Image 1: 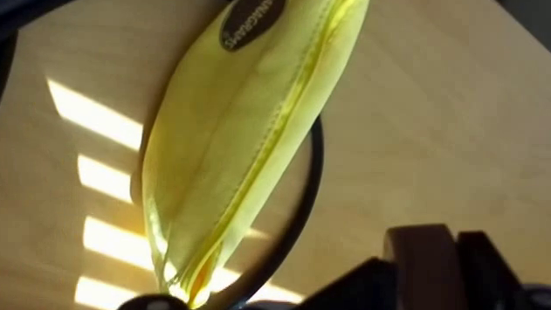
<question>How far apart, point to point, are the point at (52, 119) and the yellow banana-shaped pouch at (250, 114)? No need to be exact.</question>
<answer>95 millimeters</answer>
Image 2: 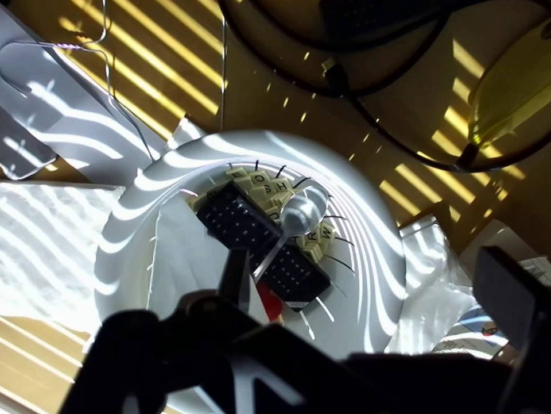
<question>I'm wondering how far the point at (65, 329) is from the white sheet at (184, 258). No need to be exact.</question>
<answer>206 millimeters</answer>
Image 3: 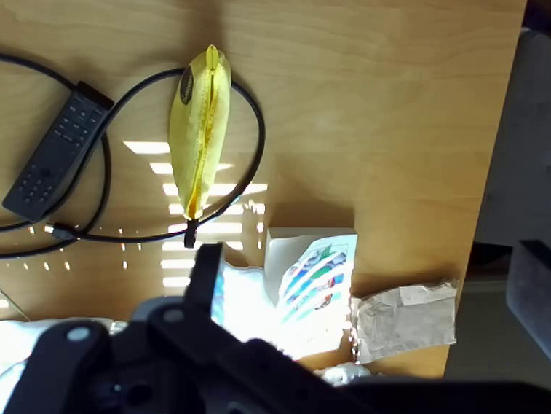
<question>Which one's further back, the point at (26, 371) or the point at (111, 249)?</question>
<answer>the point at (111, 249)</answer>
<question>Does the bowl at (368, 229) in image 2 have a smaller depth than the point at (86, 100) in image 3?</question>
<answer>yes</answer>
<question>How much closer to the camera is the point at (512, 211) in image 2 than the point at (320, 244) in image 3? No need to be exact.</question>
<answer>212 millimeters</answer>
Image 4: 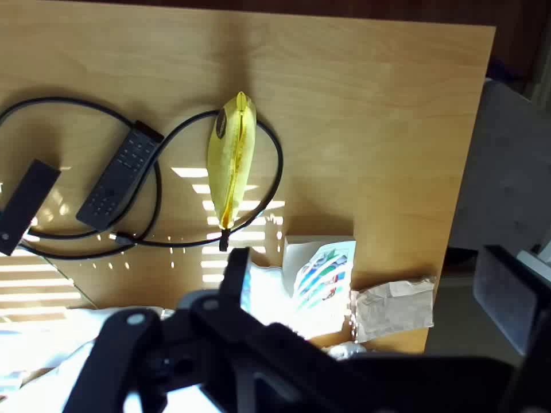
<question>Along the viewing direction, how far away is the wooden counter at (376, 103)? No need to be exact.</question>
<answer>671 millimeters</answer>
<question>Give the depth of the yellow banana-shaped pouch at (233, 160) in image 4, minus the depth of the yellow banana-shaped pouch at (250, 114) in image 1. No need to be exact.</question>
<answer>286 millimeters</answer>
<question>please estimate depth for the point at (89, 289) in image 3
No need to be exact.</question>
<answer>731 millimeters</answer>
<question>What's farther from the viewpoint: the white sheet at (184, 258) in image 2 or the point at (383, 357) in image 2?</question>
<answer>the white sheet at (184, 258) in image 2</answer>
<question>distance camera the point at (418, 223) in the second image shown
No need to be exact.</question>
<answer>514 millimeters</answer>
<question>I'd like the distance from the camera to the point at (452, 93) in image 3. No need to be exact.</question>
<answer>708 millimeters</answer>
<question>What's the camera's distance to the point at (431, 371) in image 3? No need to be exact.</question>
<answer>911 millimeters</answer>
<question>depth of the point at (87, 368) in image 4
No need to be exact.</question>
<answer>91 millimeters</answer>
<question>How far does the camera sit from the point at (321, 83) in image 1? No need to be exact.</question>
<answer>337 millimeters</answer>
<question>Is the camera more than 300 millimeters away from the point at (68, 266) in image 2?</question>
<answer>yes</answer>
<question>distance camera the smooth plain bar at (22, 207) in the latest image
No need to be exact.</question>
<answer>609 millimeters</answer>
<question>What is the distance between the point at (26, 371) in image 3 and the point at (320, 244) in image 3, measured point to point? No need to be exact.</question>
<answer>646 millimeters</answer>
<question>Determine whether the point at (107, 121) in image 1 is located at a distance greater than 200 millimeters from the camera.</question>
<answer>yes</answer>
